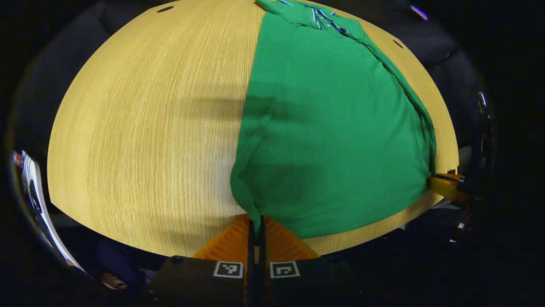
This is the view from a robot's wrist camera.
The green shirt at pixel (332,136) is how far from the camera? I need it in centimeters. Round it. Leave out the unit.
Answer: 15
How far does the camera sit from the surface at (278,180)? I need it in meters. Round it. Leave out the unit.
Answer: 0.14
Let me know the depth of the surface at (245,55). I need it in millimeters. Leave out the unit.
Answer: 160
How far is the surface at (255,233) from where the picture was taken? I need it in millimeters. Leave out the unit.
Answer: 114
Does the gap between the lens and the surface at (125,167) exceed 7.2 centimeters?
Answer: Yes
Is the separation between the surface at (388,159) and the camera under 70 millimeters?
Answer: No
